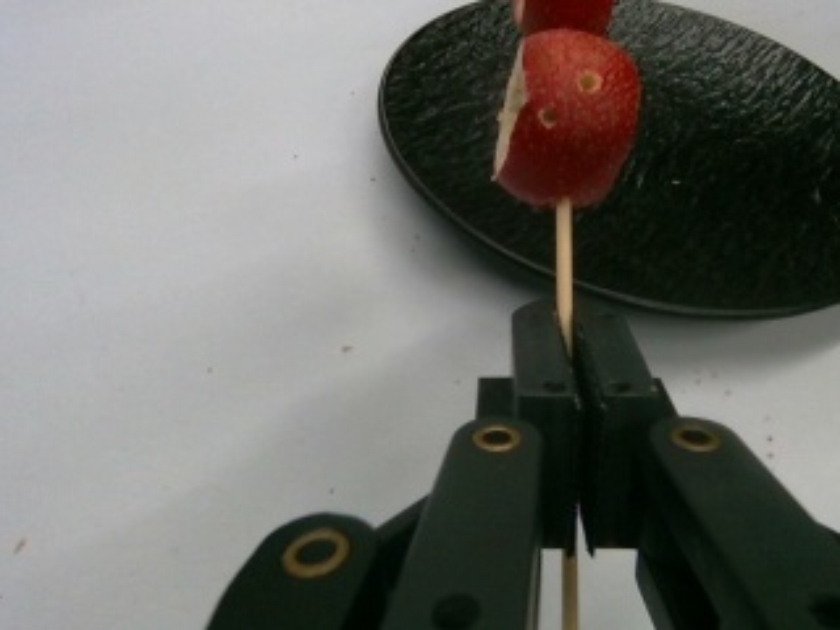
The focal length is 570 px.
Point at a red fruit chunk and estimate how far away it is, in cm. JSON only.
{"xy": [570, 103], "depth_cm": 9.5}
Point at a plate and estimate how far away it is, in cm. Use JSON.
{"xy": [752, 224], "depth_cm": 20.5}
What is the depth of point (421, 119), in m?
0.208
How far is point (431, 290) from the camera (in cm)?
18.3
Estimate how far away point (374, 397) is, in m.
0.157
